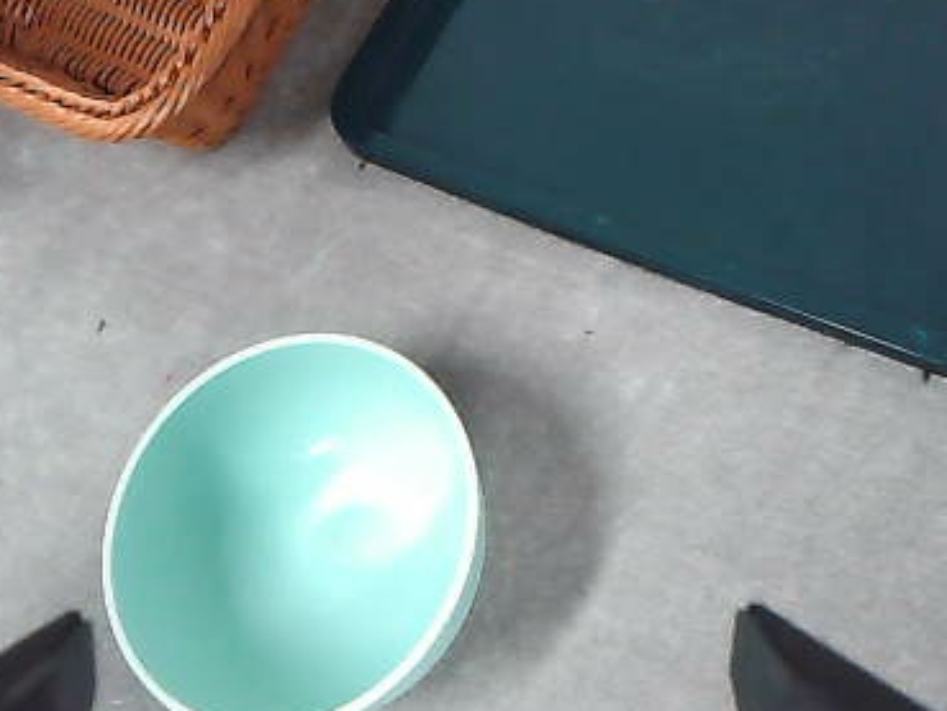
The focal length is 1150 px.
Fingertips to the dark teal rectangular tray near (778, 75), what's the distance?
322 millimetres

